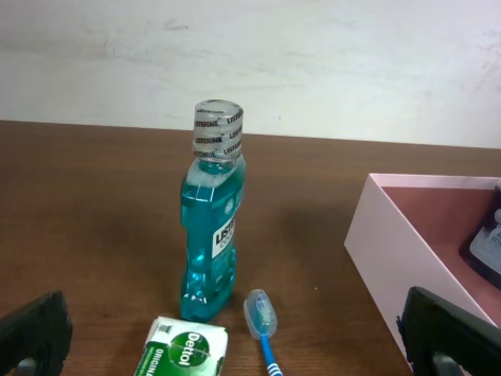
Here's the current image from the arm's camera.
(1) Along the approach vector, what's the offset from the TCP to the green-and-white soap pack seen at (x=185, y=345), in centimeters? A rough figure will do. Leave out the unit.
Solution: 9
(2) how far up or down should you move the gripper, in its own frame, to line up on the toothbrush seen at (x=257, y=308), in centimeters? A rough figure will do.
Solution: down by 14
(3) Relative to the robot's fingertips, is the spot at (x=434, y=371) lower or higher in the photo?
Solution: lower
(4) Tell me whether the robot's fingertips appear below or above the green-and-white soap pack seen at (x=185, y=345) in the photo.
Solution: above
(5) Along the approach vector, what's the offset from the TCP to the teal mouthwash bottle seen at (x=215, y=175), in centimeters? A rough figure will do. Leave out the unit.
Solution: 13
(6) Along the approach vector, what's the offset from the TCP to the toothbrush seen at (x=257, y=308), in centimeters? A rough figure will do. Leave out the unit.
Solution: 13
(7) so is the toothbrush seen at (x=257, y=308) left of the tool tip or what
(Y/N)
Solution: N
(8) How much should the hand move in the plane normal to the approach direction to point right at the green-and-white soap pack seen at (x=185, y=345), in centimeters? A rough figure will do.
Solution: left by 4, then down by 13
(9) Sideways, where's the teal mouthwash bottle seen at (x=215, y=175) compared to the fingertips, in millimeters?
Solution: left by 15
